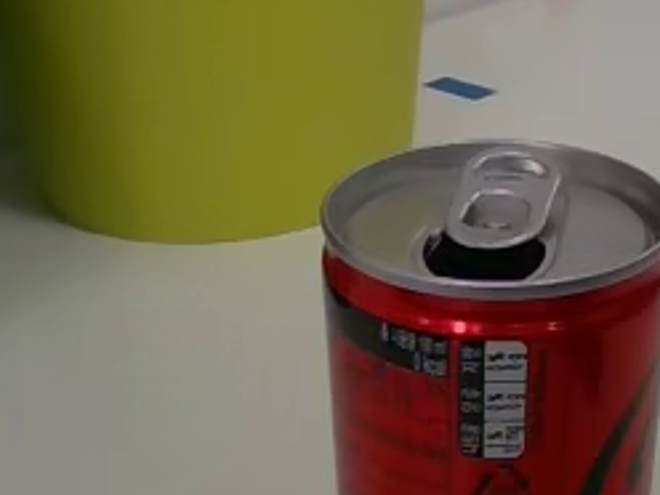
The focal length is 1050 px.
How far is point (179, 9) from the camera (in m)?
0.339
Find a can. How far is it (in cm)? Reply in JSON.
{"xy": [496, 365], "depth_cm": 13.7}
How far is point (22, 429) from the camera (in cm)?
28.3
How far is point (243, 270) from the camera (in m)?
0.366
